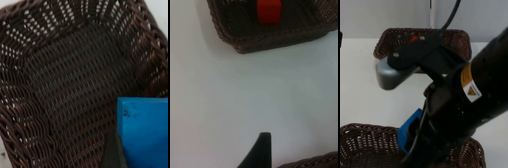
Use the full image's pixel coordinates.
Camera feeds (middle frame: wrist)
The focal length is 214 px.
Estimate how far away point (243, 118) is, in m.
0.41
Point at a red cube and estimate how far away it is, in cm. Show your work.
Position in the image: (268, 11)
Opposite edges: (257, 11), (280, 11)
Span in pixels = 280 - 257 = 23 px
True span ~ 5.1 cm
Depth = focal length * true span / span in pixels = 214 * 5.1 / 23 = 47.5 cm
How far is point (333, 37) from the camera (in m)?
0.54
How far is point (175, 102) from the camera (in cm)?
40.6
